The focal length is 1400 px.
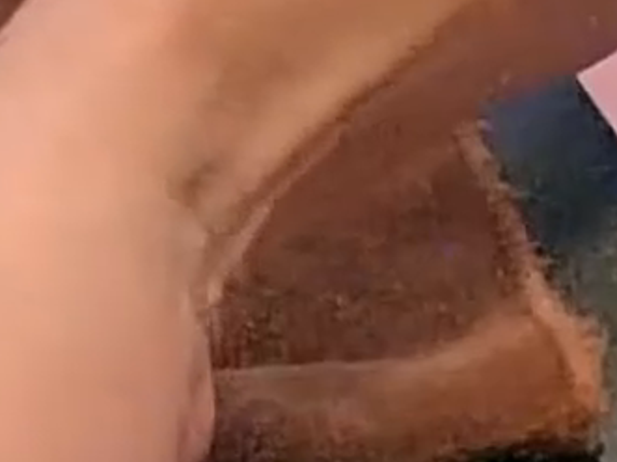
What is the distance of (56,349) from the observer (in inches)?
5.36

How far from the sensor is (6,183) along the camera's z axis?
0.147 metres

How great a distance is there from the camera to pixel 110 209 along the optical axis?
15.1cm

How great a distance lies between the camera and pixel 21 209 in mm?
146

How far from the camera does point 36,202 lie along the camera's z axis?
147mm

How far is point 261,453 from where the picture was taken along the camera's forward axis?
24.3 centimetres

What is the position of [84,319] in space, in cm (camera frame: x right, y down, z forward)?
(-2.1, 0.9, 14.1)

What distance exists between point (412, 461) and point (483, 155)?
0.076 meters

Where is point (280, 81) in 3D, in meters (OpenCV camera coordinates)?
(-0.004, -0.020, 0.183)

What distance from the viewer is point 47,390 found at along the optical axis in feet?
0.433

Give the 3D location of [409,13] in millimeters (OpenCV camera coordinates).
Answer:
(15, -32, 202)

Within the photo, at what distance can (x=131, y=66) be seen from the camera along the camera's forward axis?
162 mm

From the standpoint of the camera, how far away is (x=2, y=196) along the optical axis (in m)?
0.146
